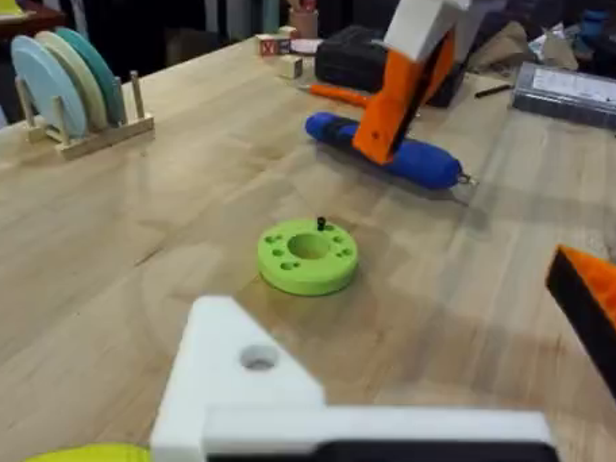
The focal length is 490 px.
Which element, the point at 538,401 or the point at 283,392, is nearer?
the point at 283,392

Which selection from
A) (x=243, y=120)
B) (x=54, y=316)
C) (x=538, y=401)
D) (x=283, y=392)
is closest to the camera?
(x=283, y=392)

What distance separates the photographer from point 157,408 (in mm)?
318

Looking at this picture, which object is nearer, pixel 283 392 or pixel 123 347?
pixel 283 392

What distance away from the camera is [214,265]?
0.433 metres

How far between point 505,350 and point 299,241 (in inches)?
7.63

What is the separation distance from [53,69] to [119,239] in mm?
209

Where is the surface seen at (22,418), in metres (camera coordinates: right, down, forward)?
(-0.175, 0.114, 0.306)

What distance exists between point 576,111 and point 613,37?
91.5 centimetres

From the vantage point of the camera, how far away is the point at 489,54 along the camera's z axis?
142.7 centimetres

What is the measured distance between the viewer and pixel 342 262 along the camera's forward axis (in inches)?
16.32

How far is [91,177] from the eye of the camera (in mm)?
538

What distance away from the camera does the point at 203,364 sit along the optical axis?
146 millimetres

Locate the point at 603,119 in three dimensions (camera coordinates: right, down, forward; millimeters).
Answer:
(458, -173, 749)

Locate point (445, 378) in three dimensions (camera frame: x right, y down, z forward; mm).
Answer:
(99, 106, 349)

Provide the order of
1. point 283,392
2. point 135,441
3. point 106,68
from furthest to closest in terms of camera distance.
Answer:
point 106,68
point 135,441
point 283,392

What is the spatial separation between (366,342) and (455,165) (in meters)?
0.255

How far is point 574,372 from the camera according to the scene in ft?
1.184

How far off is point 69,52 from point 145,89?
0.698 feet

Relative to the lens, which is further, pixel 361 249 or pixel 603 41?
pixel 603 41

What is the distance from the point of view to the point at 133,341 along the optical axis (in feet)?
1.179

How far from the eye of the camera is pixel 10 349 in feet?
1.142

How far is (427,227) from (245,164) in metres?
0.227
